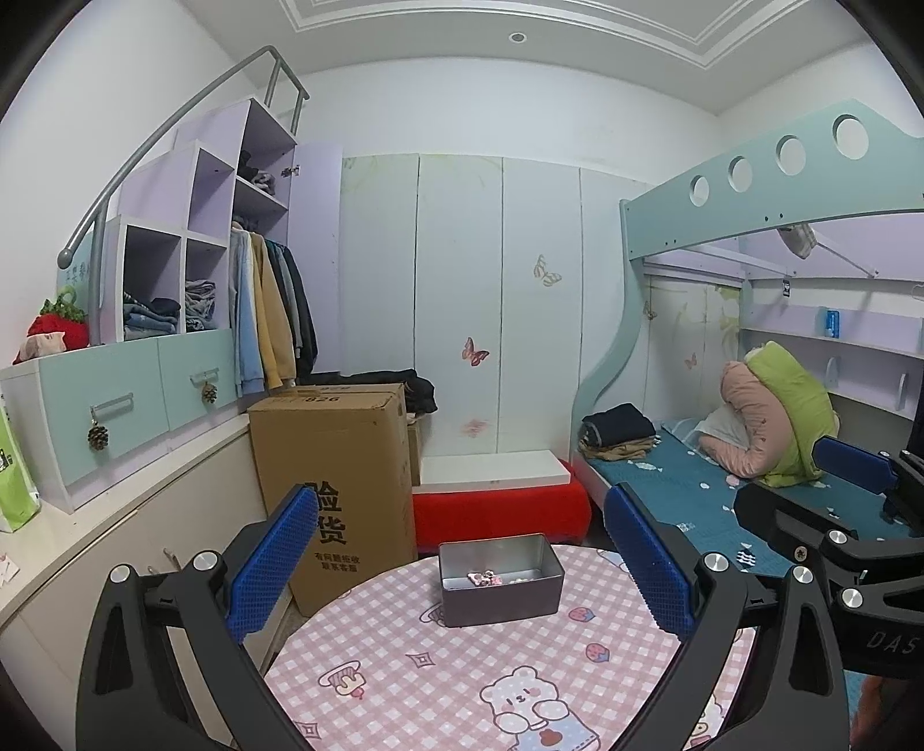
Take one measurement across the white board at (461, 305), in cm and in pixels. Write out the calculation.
Actual span ≈ 38.8 cm
Edge pixels: (416, 305), (500, 305)
Span in the image = 500 − 416 = 84 px
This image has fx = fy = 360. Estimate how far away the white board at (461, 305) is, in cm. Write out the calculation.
Depth = focal length × actual span ÷ span in the image = 360 × 38.8 ÷ 84 = 166.3 cm
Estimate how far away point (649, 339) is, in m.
1.685
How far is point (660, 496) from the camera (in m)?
1.133
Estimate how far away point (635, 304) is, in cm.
162.6
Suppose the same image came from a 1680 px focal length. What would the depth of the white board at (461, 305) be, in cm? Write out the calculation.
Depth = focal length × actual span ÷ span in the image = 1680 × 38.8 ÷ 84 = 776.0 cm
